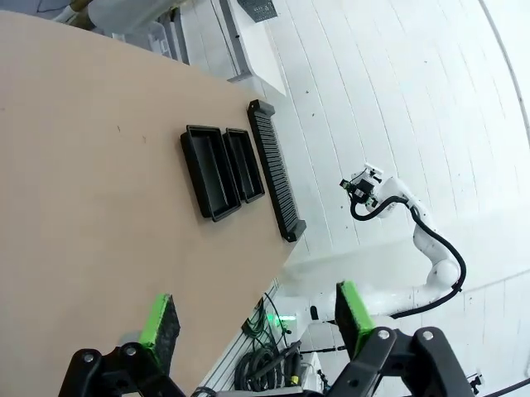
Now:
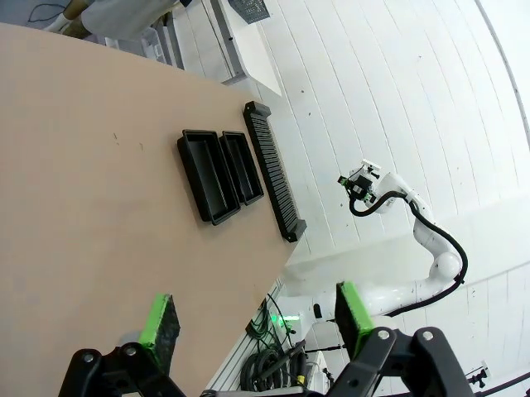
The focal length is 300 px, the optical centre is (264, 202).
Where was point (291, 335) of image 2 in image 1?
[286, 335]
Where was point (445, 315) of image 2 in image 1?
[441, 321]
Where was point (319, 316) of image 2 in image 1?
[315, 317]
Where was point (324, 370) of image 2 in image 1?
[318, 371]
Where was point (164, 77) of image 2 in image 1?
[169, 72]
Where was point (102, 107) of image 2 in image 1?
[106, 99]
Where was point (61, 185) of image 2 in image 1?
[63, 176]
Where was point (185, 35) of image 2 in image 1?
[192, 32]
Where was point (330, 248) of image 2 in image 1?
[329, 250]
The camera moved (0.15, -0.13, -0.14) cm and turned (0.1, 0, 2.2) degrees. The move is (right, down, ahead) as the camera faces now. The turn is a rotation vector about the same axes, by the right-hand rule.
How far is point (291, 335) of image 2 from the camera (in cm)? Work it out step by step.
Same point in image 1: (286, 335)
Lens distortion: too large to triangulate
Depth by eye ≈ 108.3 cm
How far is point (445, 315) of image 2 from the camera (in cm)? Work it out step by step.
Same point in image 1: (441, 321)
Lens distortion: too large to triangulate
Depth by eye ≈ 191.7 cm
